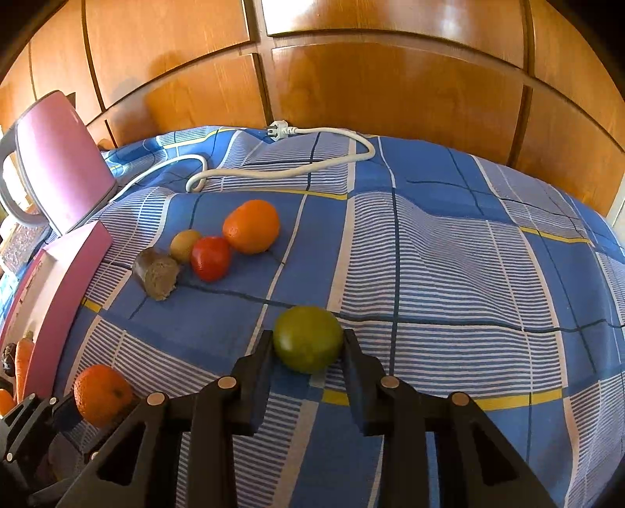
Query: Put a dot at the midpoint of the brown chunk at (156,276) and the green fruit at (307,343): is the brown chunk at (156,276) to the dot's left or right?
Result: left
Query: Sweeping the green fruit at (307,343) away from the brown chunk at (156,276) means moving it which way in the image, left or right?
Result: right
Query: If you rotated this photo by 180 degrees, would the green fruit at (307,343) be the higher of the two, compared with the small yellow fruit at (184,245)?
Result: yes
Query: Moving the small yellow fruit at (184,245) the least distance sideways to touch a side border, which border, left or right, would it touch?
Result: left
Query: Subtracting the camera distance of the green fruit at (307,343) from that of the small yellow fruit at (184,245), is the result positive or negative?
Result: positive
